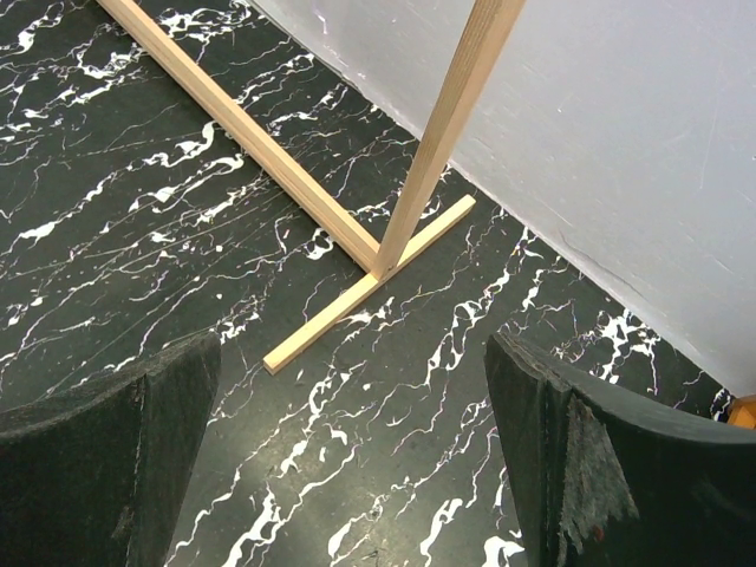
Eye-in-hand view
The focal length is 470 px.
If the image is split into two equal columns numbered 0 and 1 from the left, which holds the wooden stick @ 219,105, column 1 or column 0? column 0
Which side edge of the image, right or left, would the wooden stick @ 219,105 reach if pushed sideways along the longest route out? right
